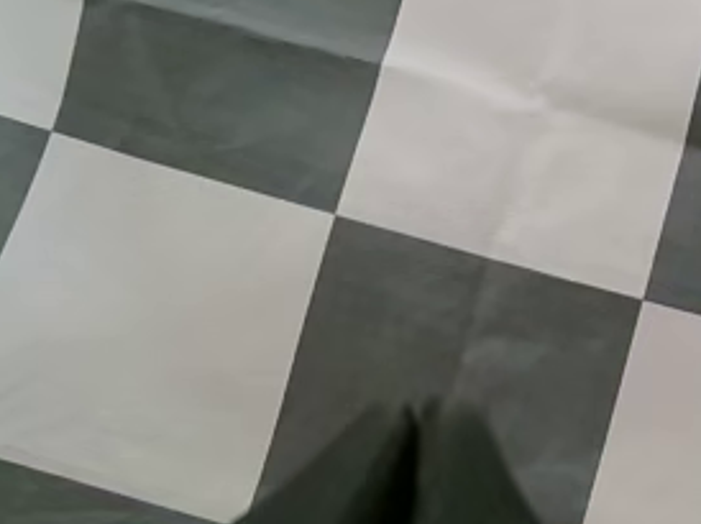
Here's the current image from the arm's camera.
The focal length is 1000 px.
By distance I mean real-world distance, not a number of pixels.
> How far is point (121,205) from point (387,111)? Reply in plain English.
14.1cm or so.
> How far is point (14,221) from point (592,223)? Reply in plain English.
28.7cm or so.
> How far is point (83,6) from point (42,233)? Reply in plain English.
11.7cm or so.
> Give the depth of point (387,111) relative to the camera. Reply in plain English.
About 49.7cm.
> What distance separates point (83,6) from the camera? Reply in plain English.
I'd estimate 52.8cm.
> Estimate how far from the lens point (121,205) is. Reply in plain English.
Estimated at 52.3cm.
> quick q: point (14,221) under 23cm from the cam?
no
